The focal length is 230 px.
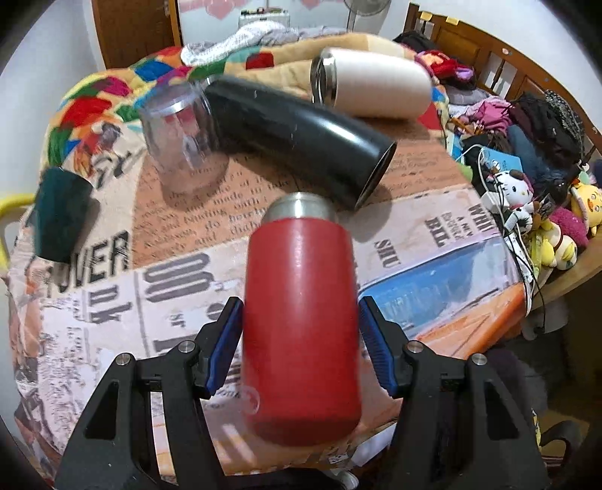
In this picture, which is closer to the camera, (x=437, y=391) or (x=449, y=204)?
(x=437, y=391)

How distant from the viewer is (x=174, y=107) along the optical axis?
12.8 centimetres

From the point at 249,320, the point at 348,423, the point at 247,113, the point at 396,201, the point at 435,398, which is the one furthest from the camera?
the point at 396,201

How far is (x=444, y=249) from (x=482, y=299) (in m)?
0.061

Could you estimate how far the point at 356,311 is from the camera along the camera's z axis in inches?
4.01

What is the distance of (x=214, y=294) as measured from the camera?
5.98 inches

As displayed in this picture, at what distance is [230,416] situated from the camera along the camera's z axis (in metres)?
0.114

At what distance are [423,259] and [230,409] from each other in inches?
7.20

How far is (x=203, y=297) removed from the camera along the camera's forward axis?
0.150m

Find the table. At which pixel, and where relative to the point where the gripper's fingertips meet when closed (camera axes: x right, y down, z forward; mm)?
[433, 264], offset (109, -17, 39)

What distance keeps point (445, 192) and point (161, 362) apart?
0.266 metres

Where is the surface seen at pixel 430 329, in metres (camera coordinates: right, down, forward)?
(0.097, 0.065, 0.146)

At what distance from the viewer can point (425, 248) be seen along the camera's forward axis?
0.578 ft

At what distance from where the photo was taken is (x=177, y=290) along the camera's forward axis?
150 mm

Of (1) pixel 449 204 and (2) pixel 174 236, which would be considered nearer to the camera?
(2) pixel 174 236

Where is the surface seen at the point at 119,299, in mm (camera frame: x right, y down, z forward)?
(-150, 47, 143)

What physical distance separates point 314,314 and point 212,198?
0.147 meters

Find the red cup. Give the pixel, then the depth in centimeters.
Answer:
(301,320), 8.5 centimeters

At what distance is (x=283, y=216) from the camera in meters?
0.110
